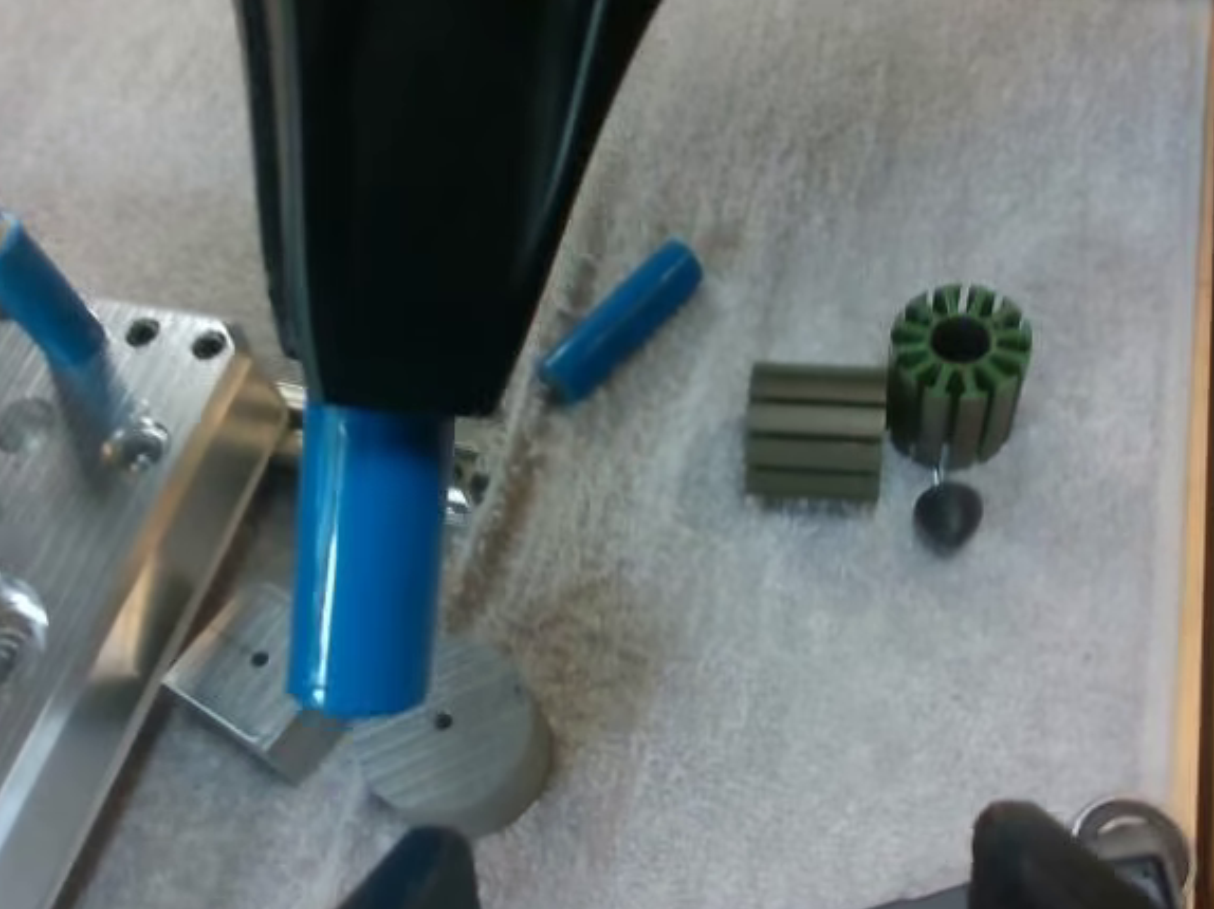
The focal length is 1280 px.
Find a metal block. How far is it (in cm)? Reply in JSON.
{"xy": [113, 470], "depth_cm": 35.9}
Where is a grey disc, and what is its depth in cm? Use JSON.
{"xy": [460, 764], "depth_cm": 34.0}
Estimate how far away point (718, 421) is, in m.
0.41
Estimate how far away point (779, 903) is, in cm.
34.2
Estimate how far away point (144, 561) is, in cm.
35.1
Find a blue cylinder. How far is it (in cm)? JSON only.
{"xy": [648, 299], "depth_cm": 42.6}
